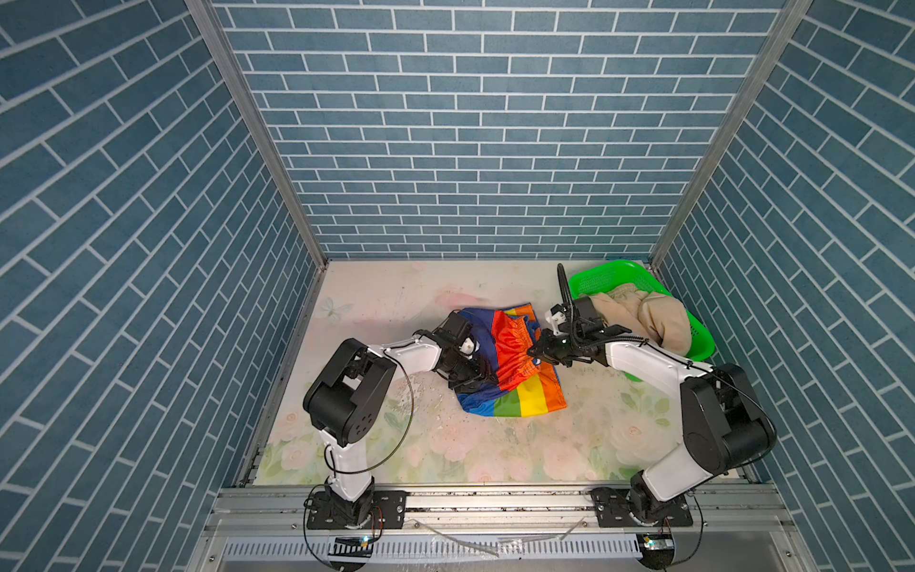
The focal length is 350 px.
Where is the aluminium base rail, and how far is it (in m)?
(763, 510), 0.765 m
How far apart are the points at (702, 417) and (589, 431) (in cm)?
45.0
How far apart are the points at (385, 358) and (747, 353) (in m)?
0.869
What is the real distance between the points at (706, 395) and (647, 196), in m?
0.789
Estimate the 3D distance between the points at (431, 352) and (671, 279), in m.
0.926
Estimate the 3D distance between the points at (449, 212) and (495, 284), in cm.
28.1
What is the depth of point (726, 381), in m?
0.502
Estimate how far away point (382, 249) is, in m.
1.246
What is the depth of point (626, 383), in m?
0.951
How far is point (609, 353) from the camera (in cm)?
65.2
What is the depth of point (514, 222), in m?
1.159
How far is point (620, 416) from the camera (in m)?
0.890
